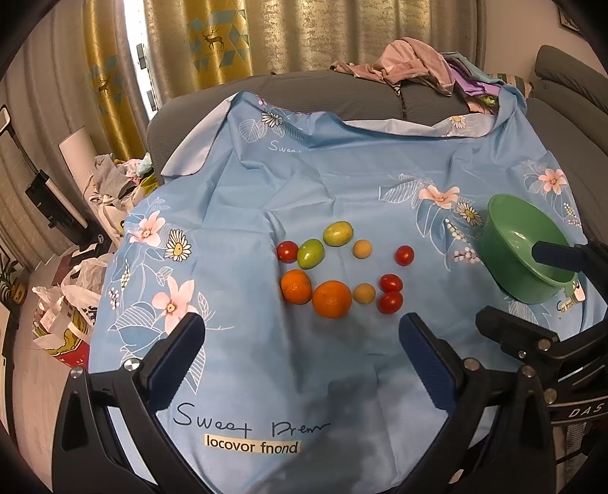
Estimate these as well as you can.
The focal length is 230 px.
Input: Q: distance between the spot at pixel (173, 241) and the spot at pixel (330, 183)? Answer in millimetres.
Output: 311 millimetres
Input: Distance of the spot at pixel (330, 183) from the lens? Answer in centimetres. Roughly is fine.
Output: 44 centimetres
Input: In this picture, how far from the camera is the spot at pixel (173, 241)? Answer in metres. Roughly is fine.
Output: 0.36 metres
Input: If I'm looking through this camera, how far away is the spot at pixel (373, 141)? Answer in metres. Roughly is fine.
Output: 0.59 metres
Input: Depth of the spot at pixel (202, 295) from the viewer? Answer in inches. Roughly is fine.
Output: 12 inches
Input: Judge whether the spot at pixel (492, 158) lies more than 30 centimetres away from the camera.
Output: yes
